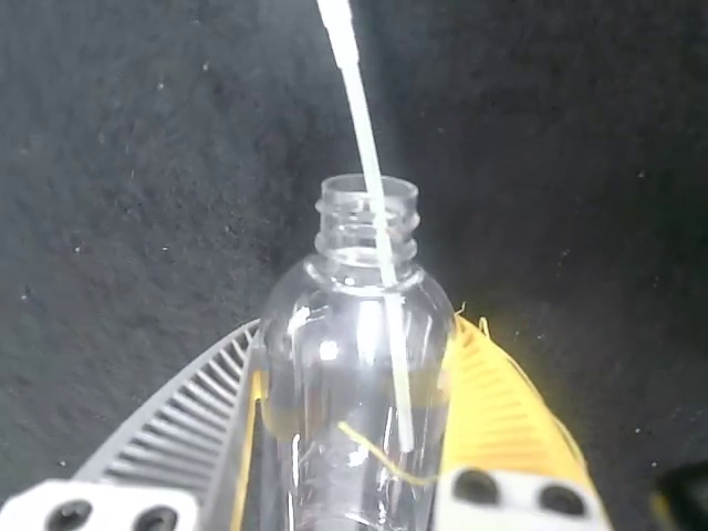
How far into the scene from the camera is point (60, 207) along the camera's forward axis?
0.139 meters

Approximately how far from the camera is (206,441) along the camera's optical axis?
0.091 metres

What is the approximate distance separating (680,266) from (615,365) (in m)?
0.030

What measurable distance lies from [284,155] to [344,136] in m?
0.016

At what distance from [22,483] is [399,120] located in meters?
0.176

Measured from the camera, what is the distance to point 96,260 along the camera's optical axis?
0.468 feet

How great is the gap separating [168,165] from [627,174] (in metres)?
0.111

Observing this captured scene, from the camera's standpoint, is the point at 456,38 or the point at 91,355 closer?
the point at 456,38

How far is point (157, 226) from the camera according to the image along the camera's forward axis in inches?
5.36

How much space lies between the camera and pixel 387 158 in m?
0.121

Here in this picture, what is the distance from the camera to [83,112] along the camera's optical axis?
12.9 centimetres

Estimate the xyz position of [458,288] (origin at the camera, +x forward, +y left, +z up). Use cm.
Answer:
(13.0, -3.0, -0.7)

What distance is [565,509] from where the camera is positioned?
0.242 feet

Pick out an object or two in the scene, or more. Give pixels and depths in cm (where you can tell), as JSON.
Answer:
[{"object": "thin tube", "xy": [364, 144], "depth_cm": 12.1}, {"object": "clear bottle", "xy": [355, 408]}]

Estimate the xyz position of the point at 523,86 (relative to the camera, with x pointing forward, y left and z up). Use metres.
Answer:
(0.112, -0.041, 0.039)

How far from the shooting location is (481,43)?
0.363ft
